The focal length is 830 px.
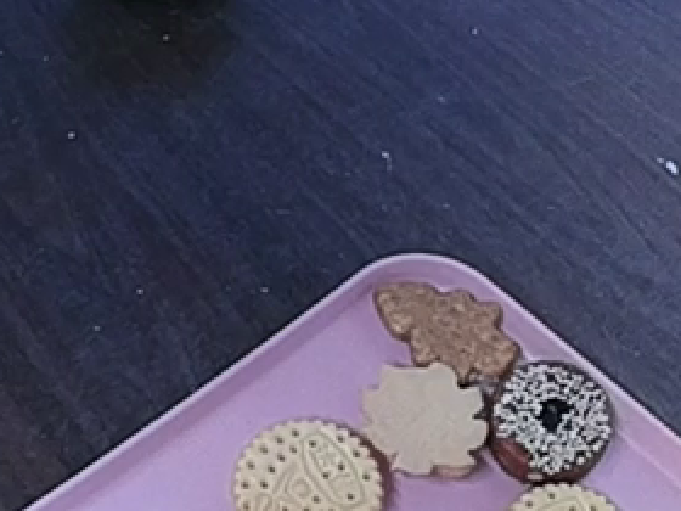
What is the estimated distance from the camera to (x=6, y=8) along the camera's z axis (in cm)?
40.4

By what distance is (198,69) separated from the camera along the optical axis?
0.389 meters

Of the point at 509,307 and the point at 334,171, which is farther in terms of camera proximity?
the point at 334,171

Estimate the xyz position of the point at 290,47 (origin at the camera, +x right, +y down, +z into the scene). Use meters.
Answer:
(-0.024, -0.104, 0.405)

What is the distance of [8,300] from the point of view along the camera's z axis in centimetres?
29.6

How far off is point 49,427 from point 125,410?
27 millimetres

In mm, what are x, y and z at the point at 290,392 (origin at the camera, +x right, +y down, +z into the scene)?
(-17, 48, 284)

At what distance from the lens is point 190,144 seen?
0.356m

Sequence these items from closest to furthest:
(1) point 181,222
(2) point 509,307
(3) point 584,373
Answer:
(3) point 584,373 → (2) point 509,307 → (1) point 181,222

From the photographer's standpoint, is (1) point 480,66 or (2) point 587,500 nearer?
(2) point 587,500

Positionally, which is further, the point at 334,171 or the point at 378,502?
the point at 334,171

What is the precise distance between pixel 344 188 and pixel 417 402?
11.1 centimetres

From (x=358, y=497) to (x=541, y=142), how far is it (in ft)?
0.658

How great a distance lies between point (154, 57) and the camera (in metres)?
0.390

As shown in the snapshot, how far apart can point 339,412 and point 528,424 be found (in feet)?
0.212

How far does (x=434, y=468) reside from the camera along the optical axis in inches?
10.44

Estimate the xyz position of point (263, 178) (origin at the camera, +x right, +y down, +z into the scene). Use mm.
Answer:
(-33, -33, 348)

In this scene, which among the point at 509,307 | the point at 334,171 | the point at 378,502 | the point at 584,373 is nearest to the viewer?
the point at 378,502

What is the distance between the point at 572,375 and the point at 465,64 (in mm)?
191

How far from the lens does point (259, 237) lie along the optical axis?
0.330 metres

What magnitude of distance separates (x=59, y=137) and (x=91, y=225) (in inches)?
2.15

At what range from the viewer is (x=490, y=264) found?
1.094 feet

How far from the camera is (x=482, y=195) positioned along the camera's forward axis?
1.166 feet
